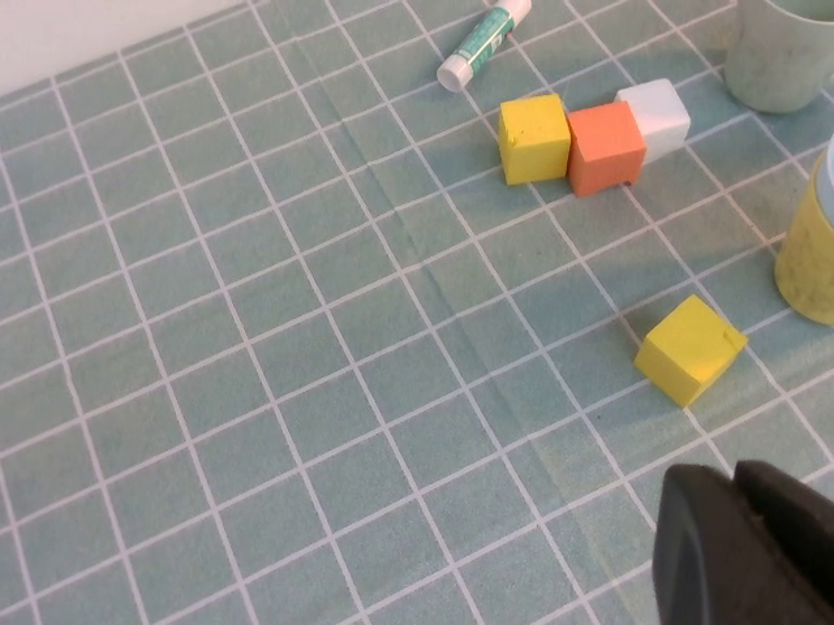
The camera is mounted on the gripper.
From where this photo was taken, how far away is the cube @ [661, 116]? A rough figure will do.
45cm
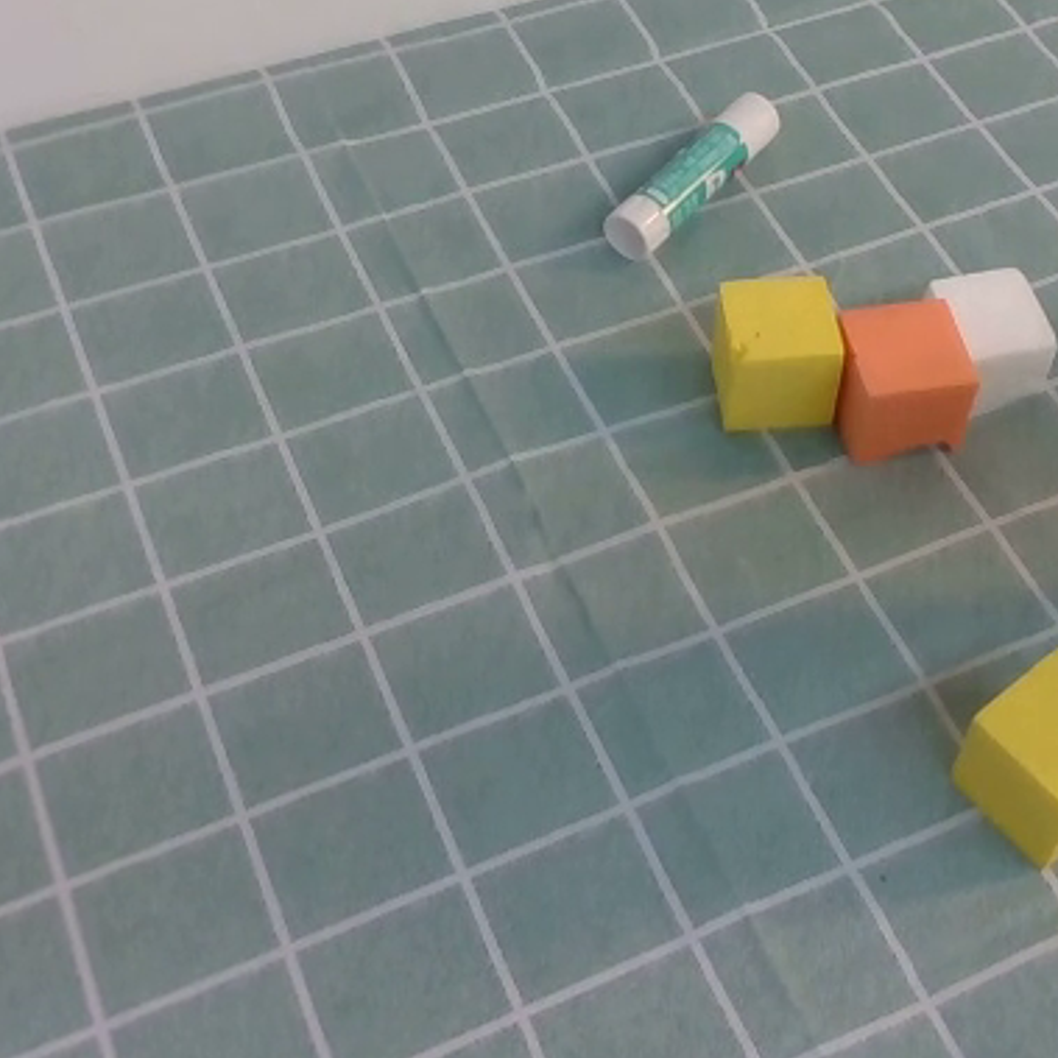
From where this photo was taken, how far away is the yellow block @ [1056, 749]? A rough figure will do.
43cm
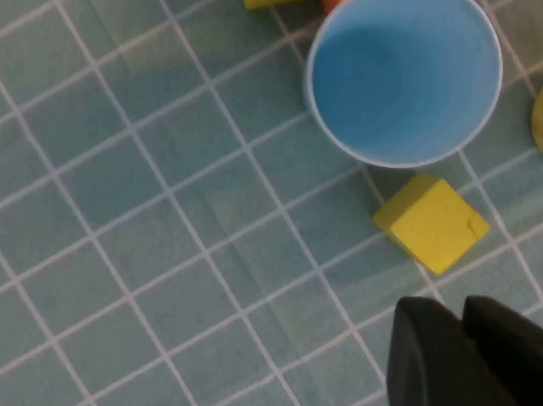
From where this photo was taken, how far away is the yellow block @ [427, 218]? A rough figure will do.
31cm
